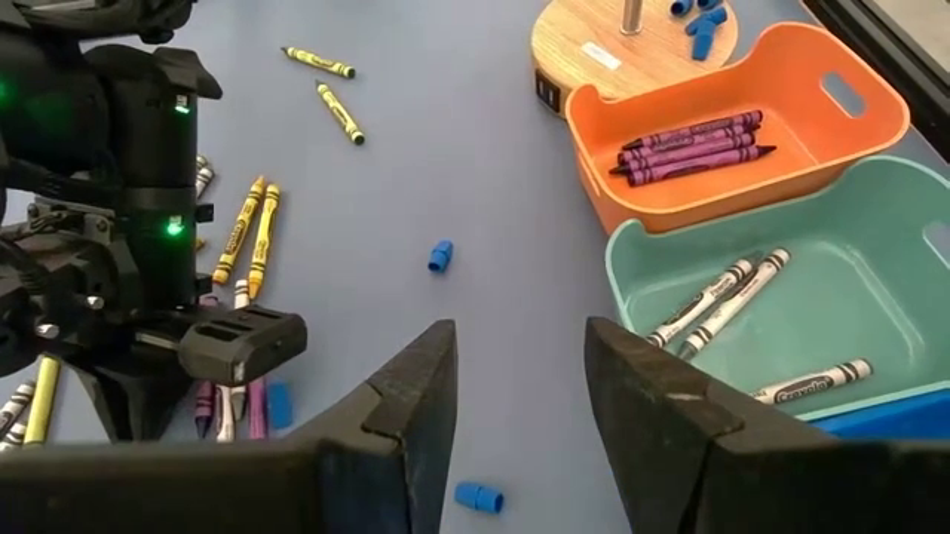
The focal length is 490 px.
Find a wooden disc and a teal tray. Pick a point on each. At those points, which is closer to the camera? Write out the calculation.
Wooden disc: at (624, 43), depth ~ 33.2 cm
Teal tray: at (891, 267), depth ~ 24.1 cm
Depths: 24.1 < 33.2
Answer: teal tray
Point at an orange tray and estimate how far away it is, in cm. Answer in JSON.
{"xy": [831, 110], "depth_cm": 27.3}
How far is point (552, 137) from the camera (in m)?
0.345
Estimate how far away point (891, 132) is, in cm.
23.6
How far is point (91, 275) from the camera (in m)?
0.200
